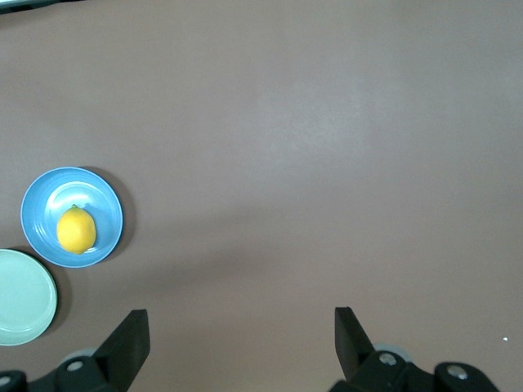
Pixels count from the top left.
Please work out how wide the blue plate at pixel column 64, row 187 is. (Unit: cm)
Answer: 19.6 cm
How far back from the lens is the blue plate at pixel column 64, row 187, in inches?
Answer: 24.4 in
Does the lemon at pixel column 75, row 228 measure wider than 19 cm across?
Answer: No
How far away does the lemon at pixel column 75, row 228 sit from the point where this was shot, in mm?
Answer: 573 mm
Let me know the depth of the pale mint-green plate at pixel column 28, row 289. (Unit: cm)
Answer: 63.7 cm
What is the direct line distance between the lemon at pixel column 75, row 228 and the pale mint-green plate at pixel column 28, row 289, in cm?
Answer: 20.0 cm
